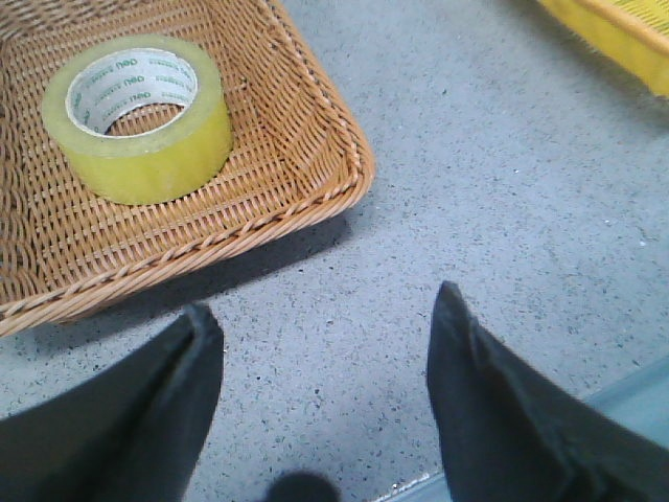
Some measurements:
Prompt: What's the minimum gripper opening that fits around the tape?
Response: 4.0 inches

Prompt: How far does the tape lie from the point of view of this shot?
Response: 14.1 inches

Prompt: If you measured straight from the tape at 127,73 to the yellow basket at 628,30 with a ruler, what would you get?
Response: 13.5 inches

